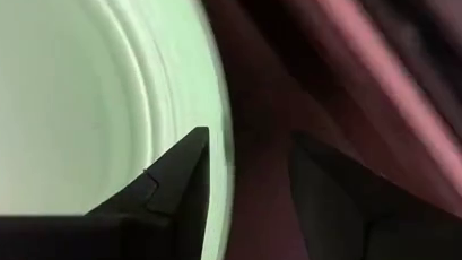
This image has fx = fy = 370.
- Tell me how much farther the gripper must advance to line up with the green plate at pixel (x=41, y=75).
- 0.047 meters.
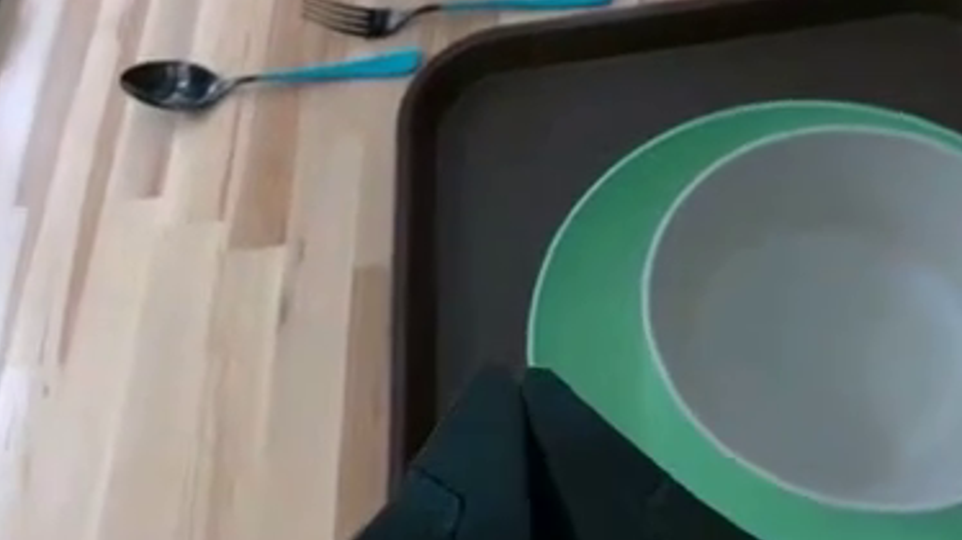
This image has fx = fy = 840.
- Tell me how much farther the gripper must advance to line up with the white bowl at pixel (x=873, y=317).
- 0.277 meters.
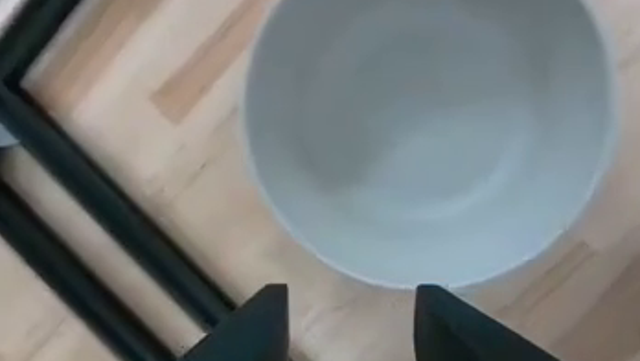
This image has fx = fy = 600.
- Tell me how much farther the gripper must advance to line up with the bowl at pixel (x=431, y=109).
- 0.244 meters.
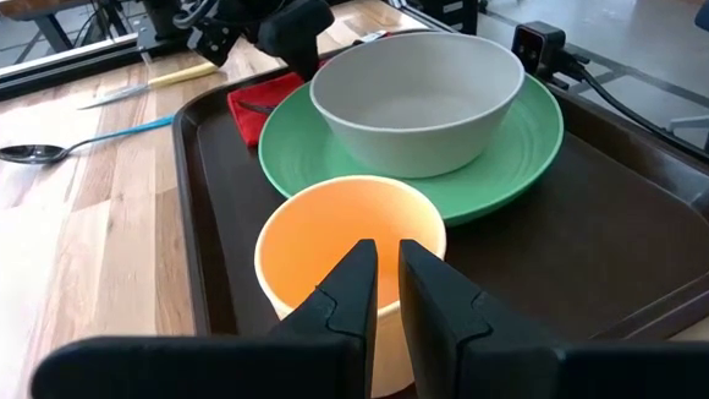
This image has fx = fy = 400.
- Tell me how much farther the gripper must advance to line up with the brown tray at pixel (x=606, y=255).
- 0.132 meters.
